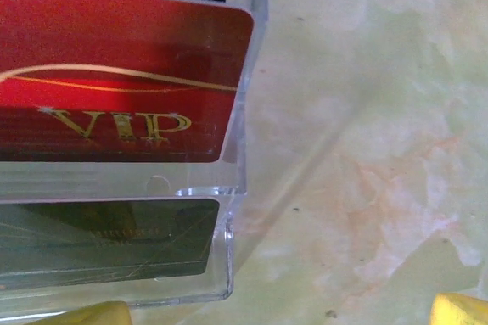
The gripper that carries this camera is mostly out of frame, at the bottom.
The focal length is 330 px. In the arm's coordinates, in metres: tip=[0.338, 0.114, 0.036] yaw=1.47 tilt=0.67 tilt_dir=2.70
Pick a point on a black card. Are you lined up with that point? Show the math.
Black card: at (106, 235)
Spot straight below the gripper: (260, 300)
Error right in the picture ≈ -0.043 m
Error up in the picture ≈ 0.022 m
Picture right, in the arm's axes = (cos(yaw), sin(yaw)) = (cos(1.47), sin(1.47)) = (0.101, 0.995)
Picture up, in the arm's axes = (-sin(yaw), cos(yaw)) = (-0.995, 0.101)
Move = error right * picture right + error up * picture up = -0.043 * (0.101, 0.995) + 0.022 * (-0.995, 0.101) = (-0.026, -0.041) m
New position = tip + move = (0.338, 0.114) + (-0.026, -0.041) = (0.312, 0.073) m
Length of the move = sqrt((-0.026)^2 + (-0.041)^2) = 0.049 m
Lined up (within 0.02 m)? 0.049 >= 0.02, so no
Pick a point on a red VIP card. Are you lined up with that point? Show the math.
Red VIP card: at (119, 91)
Spot straight below the gripper: (260, 300)
Error right in the picture ≈ -0.038 m
Error up in the picture ≈ 0.046 m
Picture right, in the arm's axes = (cos(yaw), sin(yaw)) = (cos(1.47), sin(1.47)) = (0.101, 0.995)
Picture up, in the arm's axes = (-sin(yaw), cos(yaw)) = (-0.995, 0.101)
Move = error right * picture right + error up * picture up = -0.038 * (0.101, 0.995) + 0.046 * (-0.995, 0.101) = (-0.050, -0.033) m
New position = tip + move = (0.338, 0.114) + (-0.050, -0.033) = (0.288, 0.081) m
Length of the move = sqrt((-0.050)^2 + (-0.033)^2) = 0.060 m
Lined up (within 0.02 m)? 0.060 >= 0.02, so no
